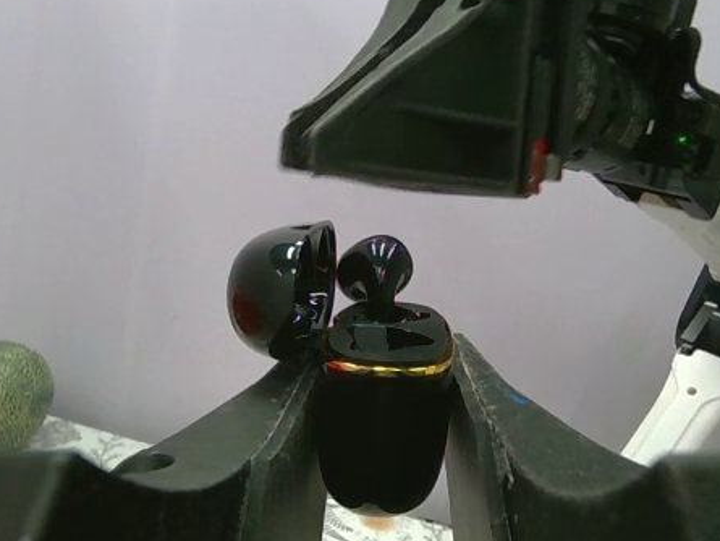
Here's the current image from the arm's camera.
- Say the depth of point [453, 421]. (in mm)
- around 93 mm
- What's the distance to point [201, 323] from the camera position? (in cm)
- around 81.5 cm
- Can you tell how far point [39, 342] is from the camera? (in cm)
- around 87.2 cm
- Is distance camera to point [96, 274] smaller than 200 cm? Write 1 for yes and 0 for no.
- 1
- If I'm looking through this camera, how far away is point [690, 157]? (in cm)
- around 30.8 cm
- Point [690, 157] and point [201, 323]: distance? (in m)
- around 0.636 m
